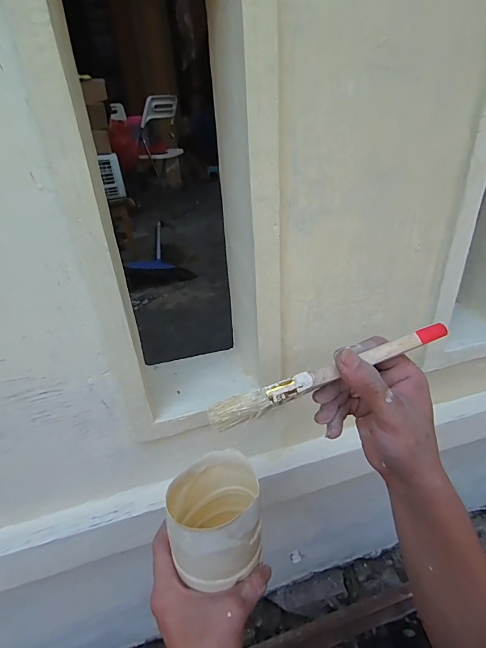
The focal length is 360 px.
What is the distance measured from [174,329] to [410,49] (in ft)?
3.544

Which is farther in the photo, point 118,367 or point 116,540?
point 116,540

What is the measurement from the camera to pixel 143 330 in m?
1.330

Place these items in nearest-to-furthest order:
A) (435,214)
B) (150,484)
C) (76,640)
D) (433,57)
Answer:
(433,57) → (435,214) → (150,484) → (76,640)

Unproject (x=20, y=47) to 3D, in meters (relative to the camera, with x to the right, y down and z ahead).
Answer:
(-0.169, -0.210, 0.271)

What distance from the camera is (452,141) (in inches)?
15.74

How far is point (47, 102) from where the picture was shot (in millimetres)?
288

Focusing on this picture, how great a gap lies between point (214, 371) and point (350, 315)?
8.49 inches

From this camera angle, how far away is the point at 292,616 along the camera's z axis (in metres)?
0.761

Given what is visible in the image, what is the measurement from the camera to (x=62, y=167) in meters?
0.310

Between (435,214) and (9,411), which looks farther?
(435,214)

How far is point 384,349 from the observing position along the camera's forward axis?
273 millimetres

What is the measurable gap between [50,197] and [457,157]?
0.435 meters

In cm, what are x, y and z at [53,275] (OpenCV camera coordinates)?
(-18.8, -4.8, 35.5)

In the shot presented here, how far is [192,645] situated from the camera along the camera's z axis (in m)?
0.281

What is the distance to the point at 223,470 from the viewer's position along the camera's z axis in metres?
0.359

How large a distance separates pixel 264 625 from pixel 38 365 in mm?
730

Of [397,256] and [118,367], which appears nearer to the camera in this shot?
[118,367]

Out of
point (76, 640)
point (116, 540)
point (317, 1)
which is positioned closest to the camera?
point (317, 1)

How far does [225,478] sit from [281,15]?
42.9 centimetres

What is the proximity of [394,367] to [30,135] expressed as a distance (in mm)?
359

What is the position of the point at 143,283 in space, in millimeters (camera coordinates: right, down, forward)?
(-451, -181, 1617)

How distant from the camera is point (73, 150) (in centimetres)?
30.4
